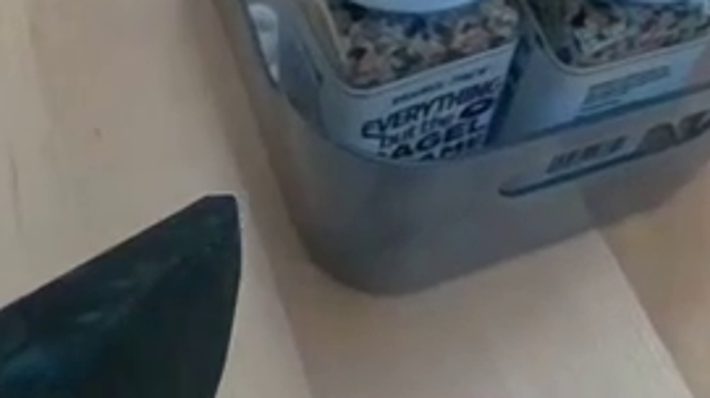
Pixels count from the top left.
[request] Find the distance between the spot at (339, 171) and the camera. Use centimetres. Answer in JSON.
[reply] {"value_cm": 17.7}
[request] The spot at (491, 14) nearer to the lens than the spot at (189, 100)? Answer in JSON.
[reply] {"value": true}
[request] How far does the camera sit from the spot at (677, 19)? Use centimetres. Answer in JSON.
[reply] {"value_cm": 17.7}
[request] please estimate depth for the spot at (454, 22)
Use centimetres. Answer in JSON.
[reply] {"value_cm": 16.9}
